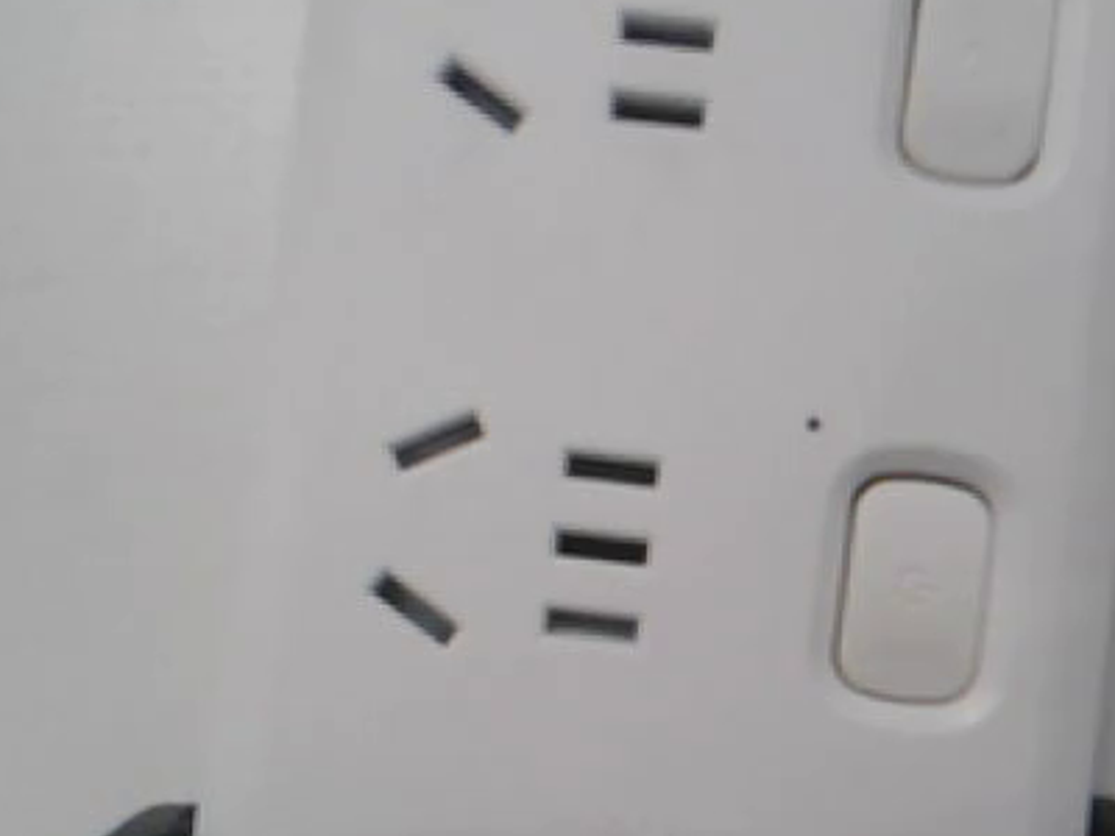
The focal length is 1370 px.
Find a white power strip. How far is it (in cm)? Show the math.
Location: (645, 801)
Edge pixels: (256, 520), (1107, 616)
Size in the image = sqrt((1107 - 256)^2 + (616 - 520)^2) = 856 px
True size ≈ 7.1 cm
Distance = focal length * true size / size in the image = 1370 * 7.1 / 856 = 11.4 cm
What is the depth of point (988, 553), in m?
0.112
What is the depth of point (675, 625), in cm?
11.1
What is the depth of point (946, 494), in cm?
11.2
